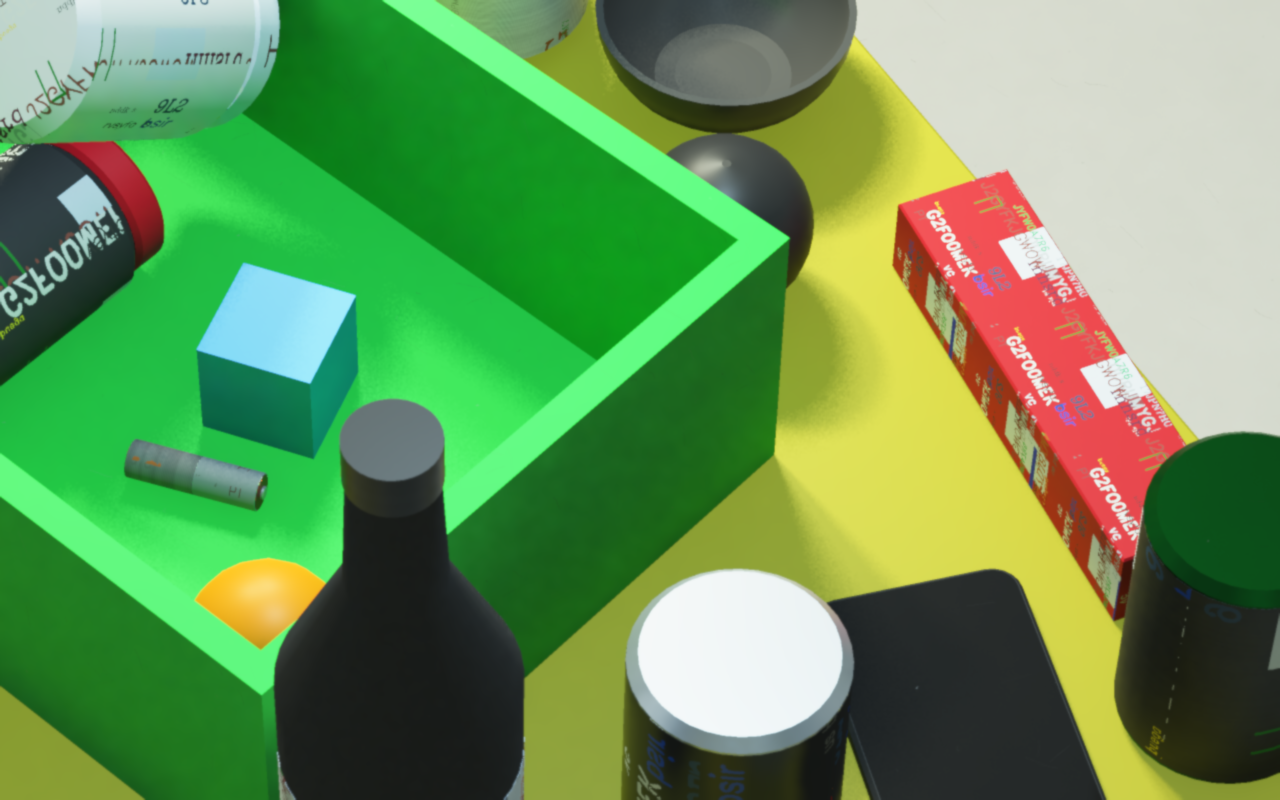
What's the camera's distance to the bottle at [398, 642]?
1.43 meters
Need depth of the jar at [67, 240] from the camera.
1.75 meters
Work out how far the battery at [196, 475] is from the camera's viewpoint.
1.74 meters
How far does the camera sit from the bowl at [726, 56]?
1.89 meters
